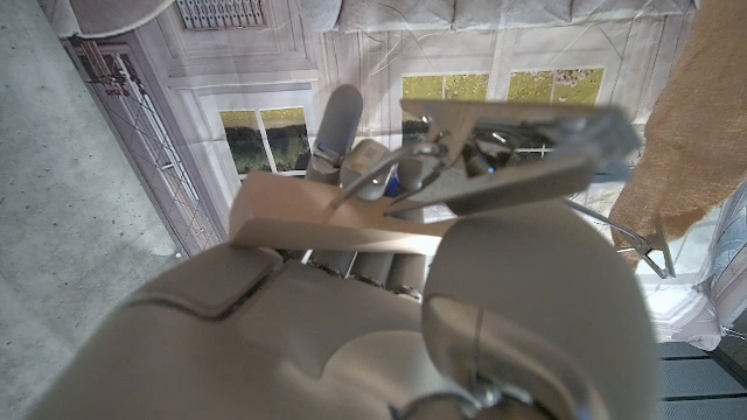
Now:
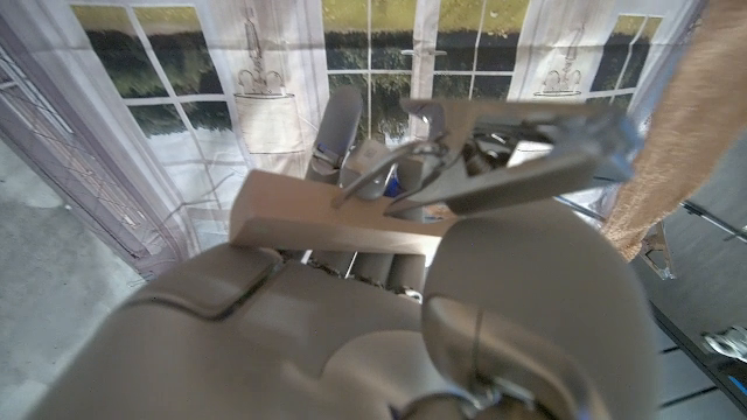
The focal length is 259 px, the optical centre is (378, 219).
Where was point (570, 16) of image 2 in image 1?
[647, 97]
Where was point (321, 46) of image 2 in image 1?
[399, 131]
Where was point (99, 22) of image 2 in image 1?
[235, 122]
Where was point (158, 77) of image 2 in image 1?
[267, 158]
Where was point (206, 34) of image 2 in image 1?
[307, 126]
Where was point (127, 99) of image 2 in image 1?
[241, 175]
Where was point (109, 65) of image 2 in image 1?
[234, 151]
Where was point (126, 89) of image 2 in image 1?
[242, 167]
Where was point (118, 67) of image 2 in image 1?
[240, 151]
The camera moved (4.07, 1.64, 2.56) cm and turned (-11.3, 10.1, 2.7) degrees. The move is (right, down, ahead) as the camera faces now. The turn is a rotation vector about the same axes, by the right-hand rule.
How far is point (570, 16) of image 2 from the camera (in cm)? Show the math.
In image 1: (647, 97)
Lens distortion: small, but non-square pixels can throw off triangulation
Estimated depth ≈ 45.0 cm
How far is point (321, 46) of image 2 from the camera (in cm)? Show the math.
In image 1: (399, 131)
Lens distortion: small, but non-square pixels can throw off triangulation
Estimated depth ≈ 43.6 cm
